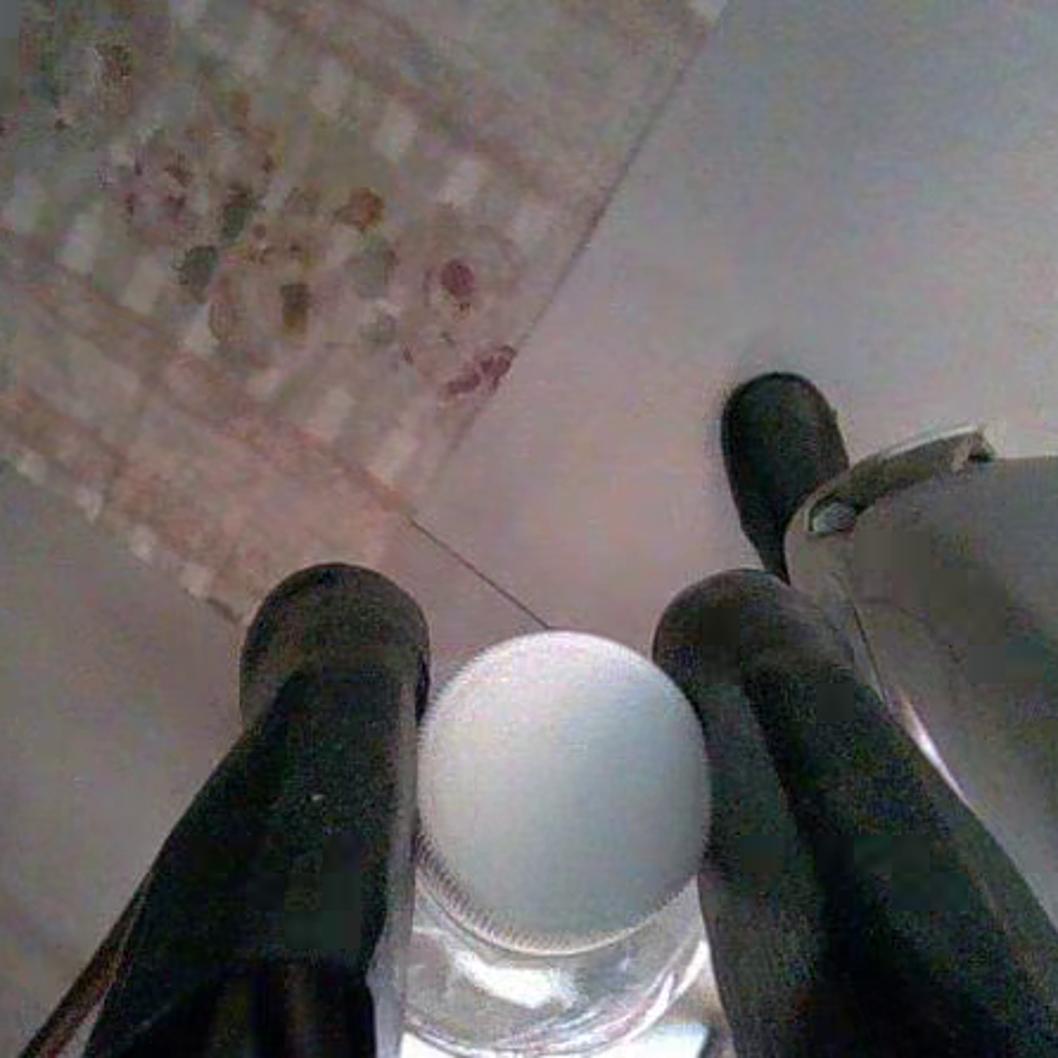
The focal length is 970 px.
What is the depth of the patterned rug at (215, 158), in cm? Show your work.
Physical size ≈ 39.1 cm
Opposite edges: (19, 44), (523, 338)
Apparent size = √((523 - 19)² + (338 - 44)²) = 583 px
Depth = focal length × physical size / apparent size = 970 × 39.1 / 583 = 65.1 cm
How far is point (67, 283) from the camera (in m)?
0.676
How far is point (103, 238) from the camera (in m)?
0.662
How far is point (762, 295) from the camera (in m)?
0.583
